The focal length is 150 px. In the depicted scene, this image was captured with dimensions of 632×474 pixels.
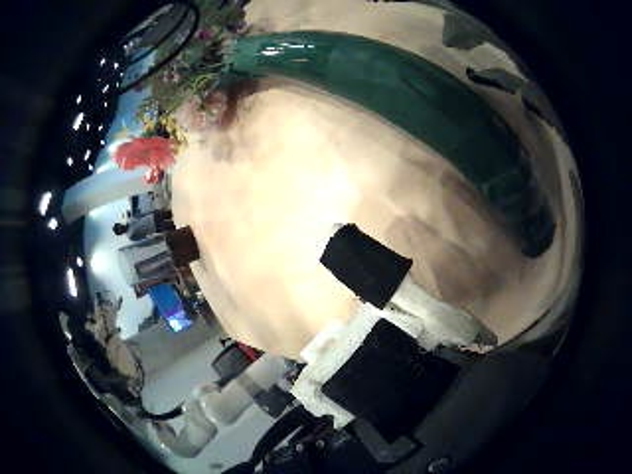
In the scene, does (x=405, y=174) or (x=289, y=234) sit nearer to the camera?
(x=405, y=174)

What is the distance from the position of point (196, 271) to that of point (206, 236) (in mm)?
391

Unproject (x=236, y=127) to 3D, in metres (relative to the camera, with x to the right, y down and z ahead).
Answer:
(-0.095, -0.133, 0.148)

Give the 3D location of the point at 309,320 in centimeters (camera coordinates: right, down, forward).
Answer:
(-0.4, 10.6, 16.5)

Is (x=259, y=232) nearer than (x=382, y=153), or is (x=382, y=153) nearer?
(x=382, y=153)

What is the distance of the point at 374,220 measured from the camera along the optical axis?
0.09 m

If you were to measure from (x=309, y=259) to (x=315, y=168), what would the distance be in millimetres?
79

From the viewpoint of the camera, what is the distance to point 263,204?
15.2 centimetres

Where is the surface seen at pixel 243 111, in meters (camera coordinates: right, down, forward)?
(-0.080, -0.144, 0.133)

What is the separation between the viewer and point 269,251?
0.550ft

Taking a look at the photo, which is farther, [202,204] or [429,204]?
[202,204]

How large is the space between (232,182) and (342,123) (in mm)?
158

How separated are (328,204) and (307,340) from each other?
0.627 ft

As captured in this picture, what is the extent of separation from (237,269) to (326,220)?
0.655 ft

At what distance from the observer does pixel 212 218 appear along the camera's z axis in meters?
0.25

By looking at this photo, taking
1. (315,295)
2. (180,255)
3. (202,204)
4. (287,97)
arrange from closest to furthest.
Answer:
1. (287,97)
2. (315,295)
3. (202,204)
4. (180,255)

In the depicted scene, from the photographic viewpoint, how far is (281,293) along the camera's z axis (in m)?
0.18

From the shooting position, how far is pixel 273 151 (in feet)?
0.41

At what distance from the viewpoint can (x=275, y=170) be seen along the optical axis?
0.426 ft

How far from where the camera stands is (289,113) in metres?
0.10

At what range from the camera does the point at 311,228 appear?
0.12m

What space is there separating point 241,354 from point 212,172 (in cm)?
243.5

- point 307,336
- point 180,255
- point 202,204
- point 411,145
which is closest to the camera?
point 411,145
